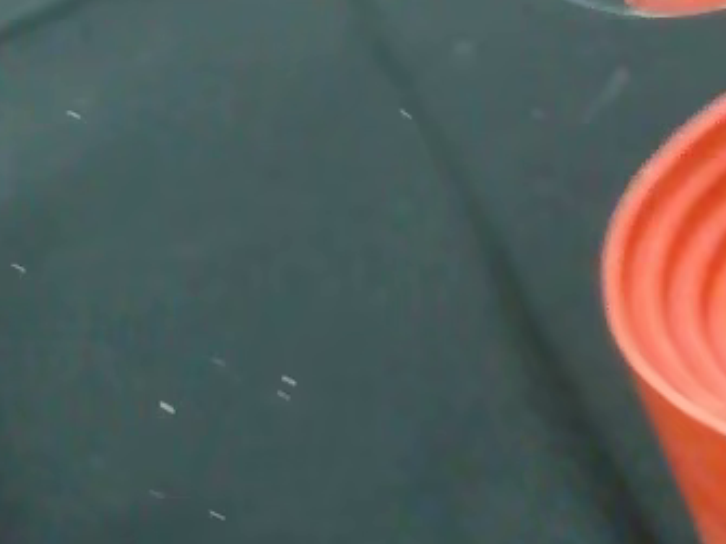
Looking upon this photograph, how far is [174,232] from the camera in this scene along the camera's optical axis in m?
0.381

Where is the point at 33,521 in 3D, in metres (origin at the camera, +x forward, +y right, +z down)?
(0.314, -0.077, 0.059)

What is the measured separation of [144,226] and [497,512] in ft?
0.546

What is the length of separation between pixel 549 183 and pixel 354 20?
0.126 metres

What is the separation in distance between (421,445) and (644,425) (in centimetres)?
4.8

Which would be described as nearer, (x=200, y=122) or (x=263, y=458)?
(x=263, y=458)

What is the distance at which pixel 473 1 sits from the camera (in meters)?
0.412

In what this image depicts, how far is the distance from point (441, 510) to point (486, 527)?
12mm

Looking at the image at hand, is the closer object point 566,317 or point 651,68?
point 566,317

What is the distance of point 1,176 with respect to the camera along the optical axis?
0.443 metres

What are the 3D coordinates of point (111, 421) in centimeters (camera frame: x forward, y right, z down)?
(33.0, -6.2, 3.7)

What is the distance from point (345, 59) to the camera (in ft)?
1.366

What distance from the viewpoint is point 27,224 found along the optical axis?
0.415 metres

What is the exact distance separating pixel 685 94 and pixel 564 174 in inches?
1.51

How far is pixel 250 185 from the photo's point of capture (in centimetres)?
38.4

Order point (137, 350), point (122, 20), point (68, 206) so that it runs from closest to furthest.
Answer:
point (137, 350) < point (68, 206) < point (122, 20)

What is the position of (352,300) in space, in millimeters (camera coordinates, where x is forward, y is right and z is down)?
(329, -3, 7)

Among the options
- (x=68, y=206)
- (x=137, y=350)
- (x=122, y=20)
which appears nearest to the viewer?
(x=137, y=350)

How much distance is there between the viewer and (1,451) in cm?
33.8

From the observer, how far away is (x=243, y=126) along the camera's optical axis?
0.409 metres

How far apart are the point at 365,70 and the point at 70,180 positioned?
101mm

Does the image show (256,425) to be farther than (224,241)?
No

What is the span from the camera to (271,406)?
0.312 meters
